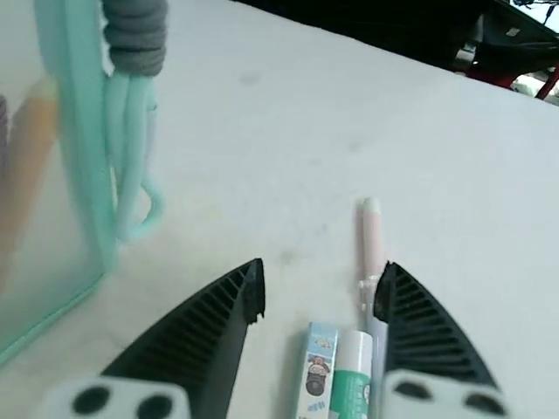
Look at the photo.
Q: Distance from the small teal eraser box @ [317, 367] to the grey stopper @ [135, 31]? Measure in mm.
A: Best guess: 160 mm.
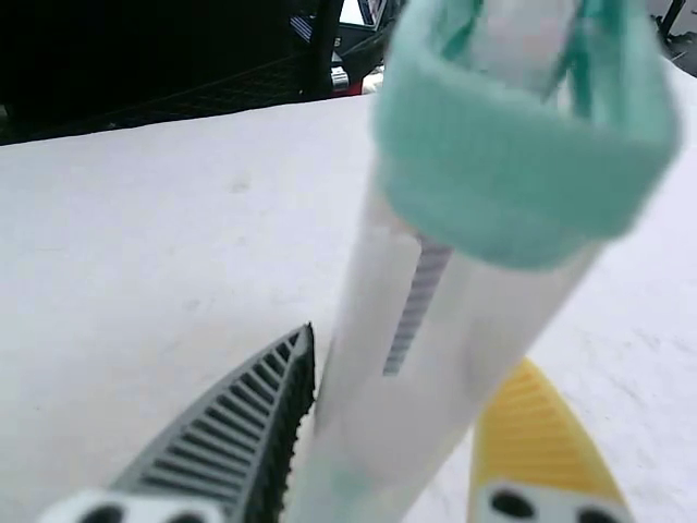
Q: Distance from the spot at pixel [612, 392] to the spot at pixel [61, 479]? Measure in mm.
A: Best guess: 272 mm.
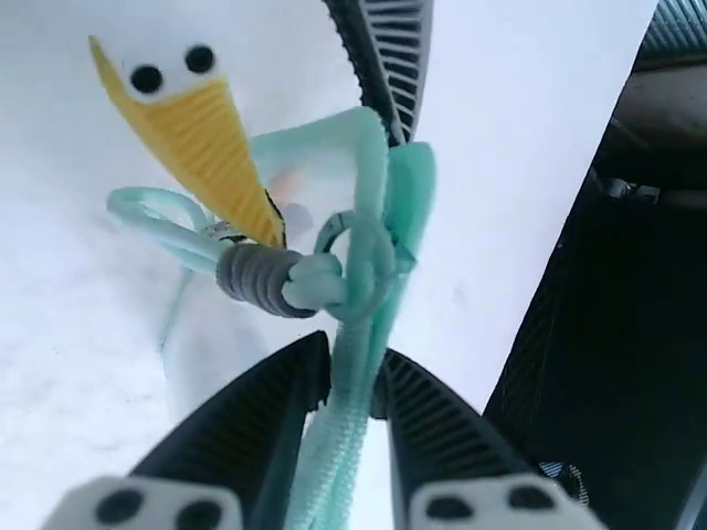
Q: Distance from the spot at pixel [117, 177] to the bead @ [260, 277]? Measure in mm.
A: Best guess: 157 mm.
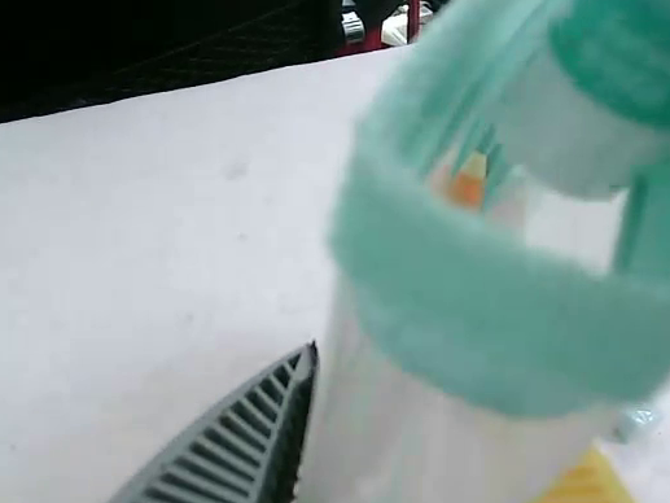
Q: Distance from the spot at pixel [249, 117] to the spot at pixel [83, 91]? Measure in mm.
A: Best guess: 281 mm.
